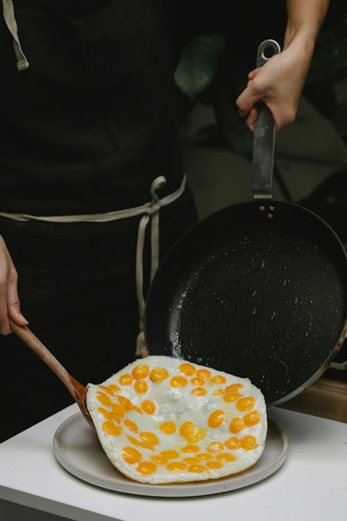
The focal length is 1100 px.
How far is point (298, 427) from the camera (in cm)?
141.9
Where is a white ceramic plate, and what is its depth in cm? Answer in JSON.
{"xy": [108, 477], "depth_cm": 124.8}
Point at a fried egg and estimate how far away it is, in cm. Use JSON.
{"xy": [178, 421], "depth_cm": 134.5}
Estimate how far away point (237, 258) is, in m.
1.499
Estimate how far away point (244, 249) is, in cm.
150.1
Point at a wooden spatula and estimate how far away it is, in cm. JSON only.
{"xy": [54, 367], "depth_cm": 134.1}
